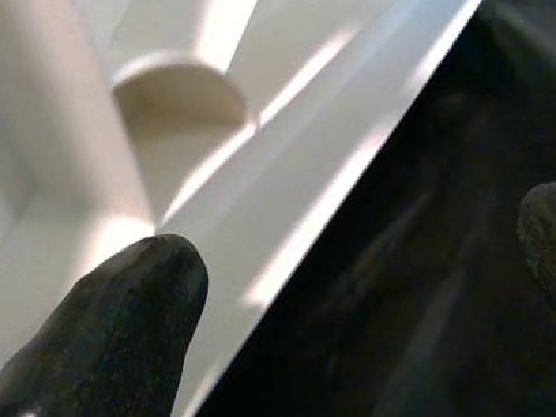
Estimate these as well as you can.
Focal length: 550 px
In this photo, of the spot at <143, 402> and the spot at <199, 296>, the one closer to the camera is the spot at <143, 402>.
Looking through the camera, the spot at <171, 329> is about 8.5cm away.
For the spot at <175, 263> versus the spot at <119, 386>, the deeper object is the spot at <175, 263>.
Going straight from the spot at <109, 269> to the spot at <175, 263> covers 1.3cm.
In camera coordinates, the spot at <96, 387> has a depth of 6.5cm.
